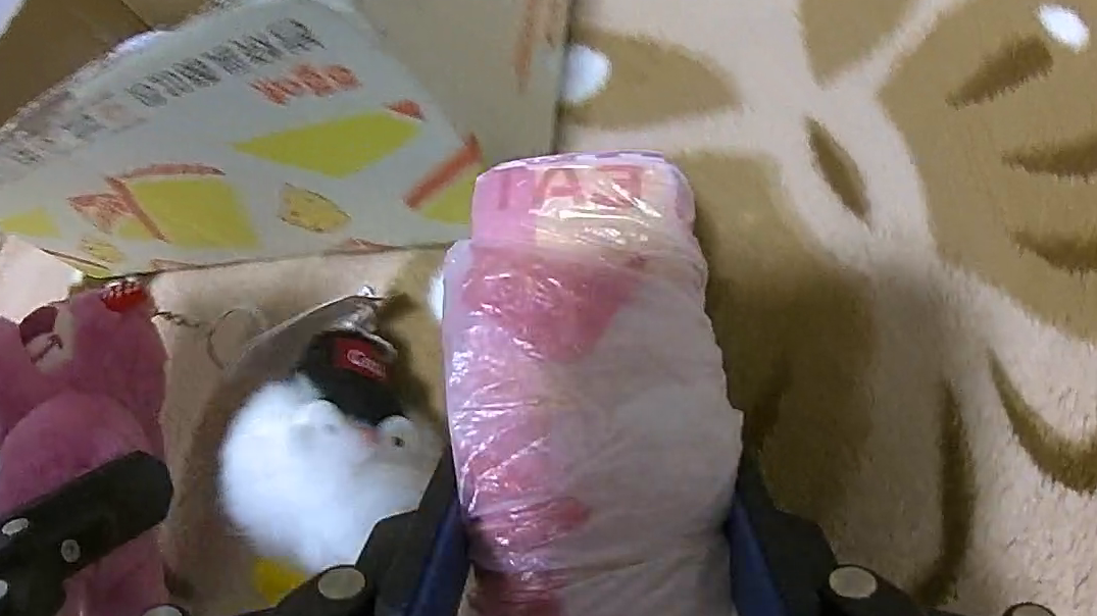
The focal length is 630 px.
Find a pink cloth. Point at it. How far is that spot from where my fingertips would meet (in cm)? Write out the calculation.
Where the fingertips would meet: at (601, 476), depth ≈ 12.9 cm
Pink cloth: at (596, 428), depth ≈ 10.1 cm
Ahead = object depth − fingertip depth = 10.1 − 12.9 = -2.8 cm
Right of the fingertips ≈ -0.1 cm
Down from the fingertips ≈ -1.6 cm
Total distance = √(ahead² + right² + down²) = √((-2.8)² + (-0.1)² + (-1.6)²) = 3.2 cm
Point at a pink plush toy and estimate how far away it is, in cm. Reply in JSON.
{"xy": [68, 382], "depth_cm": 12.2}
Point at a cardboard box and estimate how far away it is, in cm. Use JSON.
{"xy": [137, 120], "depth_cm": 12.0}
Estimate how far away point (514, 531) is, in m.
0.096
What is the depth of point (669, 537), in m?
0.097
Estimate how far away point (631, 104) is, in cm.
19.6
